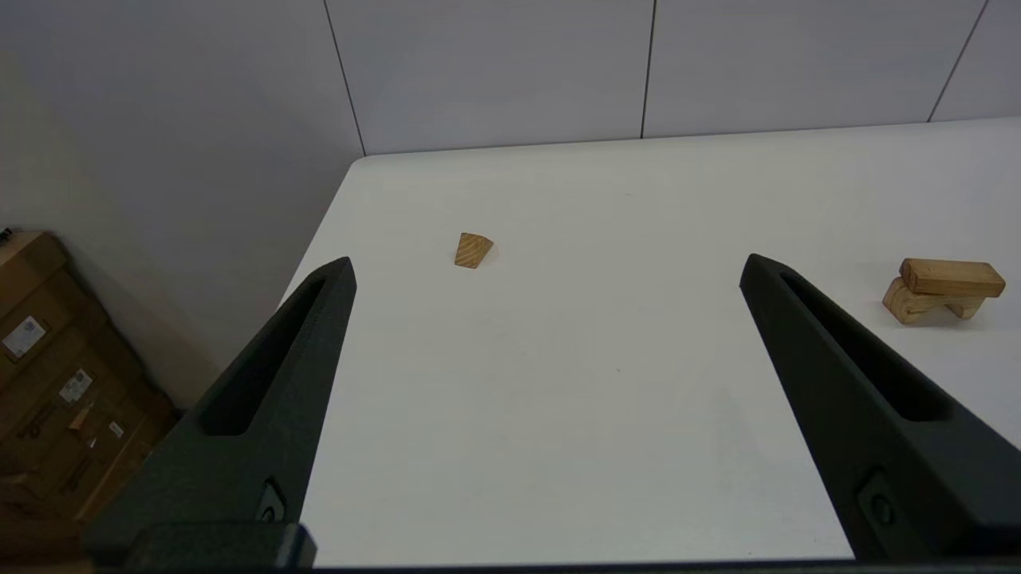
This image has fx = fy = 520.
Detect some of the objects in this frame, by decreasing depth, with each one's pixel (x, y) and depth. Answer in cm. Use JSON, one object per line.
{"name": "brown cardboard box", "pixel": [147, 434], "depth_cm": 113.7}
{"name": "brown cardboard box", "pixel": [65, 480], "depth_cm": 92.9}
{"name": "brown cardboard box", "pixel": [49, 410], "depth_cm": 88.9}
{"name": "brown cardboard box", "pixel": [25, 332], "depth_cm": 84.2}
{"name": "brown cardboard box", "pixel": [27, 259], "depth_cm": 83.8}
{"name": "brown cardboard box", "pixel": [18, 397], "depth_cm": 83.4}
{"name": "small wooden block", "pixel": [472, 248], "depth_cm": 52.5}
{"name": "small wooden block", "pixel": [907, 306], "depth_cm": 42.1}
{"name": "small wooden block", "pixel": [928, 277], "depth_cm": 40.6}

